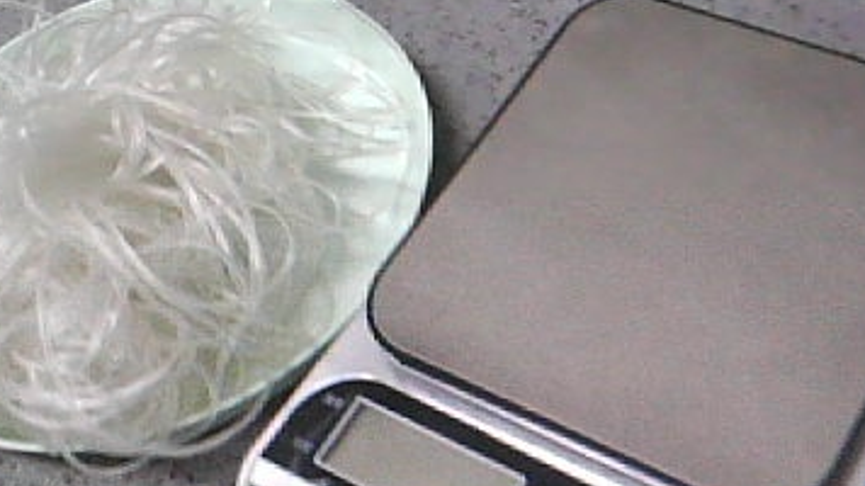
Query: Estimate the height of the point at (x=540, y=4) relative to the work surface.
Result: 0.0 inches.
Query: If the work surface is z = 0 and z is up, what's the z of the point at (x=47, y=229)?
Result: 2.6 inches.
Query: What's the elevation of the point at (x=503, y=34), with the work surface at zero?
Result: 0.0 inches.
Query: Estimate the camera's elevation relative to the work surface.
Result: 11.8 inches.
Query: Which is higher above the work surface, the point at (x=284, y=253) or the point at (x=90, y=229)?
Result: The point at (x=90, y=229).
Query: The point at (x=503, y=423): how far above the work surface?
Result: 0.9 inches.
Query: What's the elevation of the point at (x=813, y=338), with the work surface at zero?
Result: 1.4 inches.
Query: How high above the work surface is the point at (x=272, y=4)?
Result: 0.7 inches.
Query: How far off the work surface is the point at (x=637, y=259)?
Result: 1.4 inches.
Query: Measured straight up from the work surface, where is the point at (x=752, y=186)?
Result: 1.4 inches.
